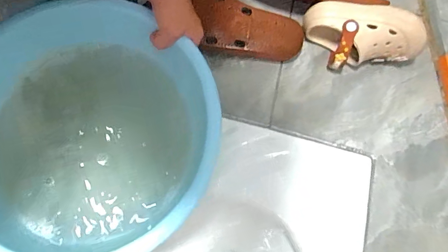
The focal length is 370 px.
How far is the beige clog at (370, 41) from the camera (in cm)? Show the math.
Opposite edges: (303, 31), (426, 40)
Real span ≈ 18.3 cm
Span in pixels = √((426 - 303)² + (40 - 31)²) = 123 px
Depth = focal length · real span / span in pixels = 370 · 18.3 / 123 = 55.0 cm
